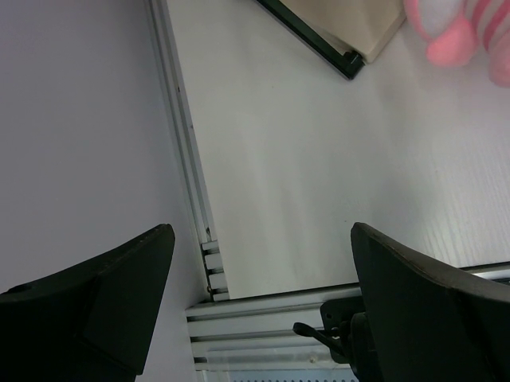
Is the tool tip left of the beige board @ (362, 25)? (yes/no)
yes

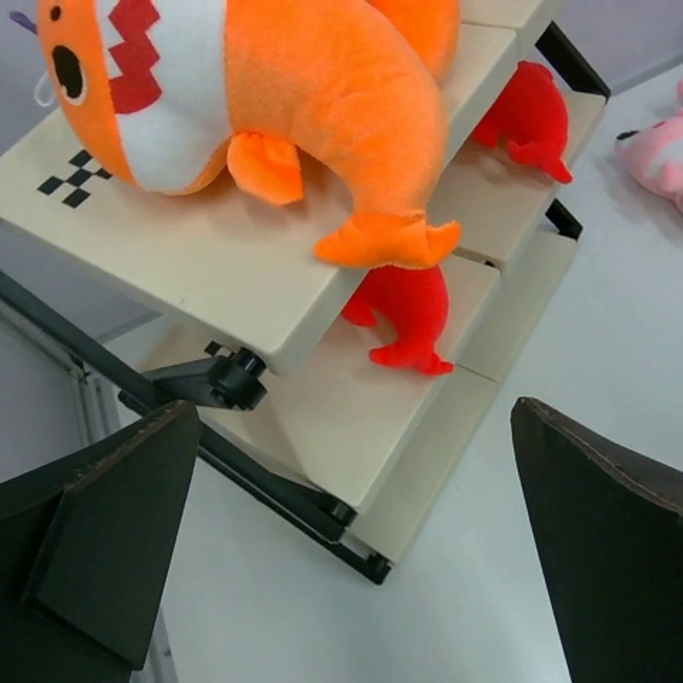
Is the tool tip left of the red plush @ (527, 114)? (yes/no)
yes

